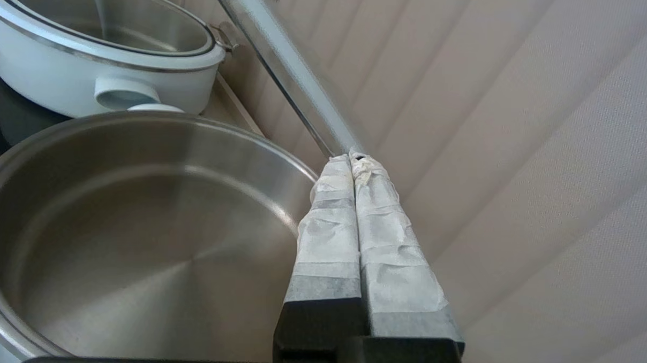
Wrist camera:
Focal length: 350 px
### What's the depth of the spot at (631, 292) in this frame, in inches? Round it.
11 inches.

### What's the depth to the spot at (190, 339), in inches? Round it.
13 inches.

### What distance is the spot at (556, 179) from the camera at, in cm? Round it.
31 centimeters.

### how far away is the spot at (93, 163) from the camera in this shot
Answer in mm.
369 millimeters.

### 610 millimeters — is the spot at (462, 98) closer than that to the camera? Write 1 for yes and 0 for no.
1

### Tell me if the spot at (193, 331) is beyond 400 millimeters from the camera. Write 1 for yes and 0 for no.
0

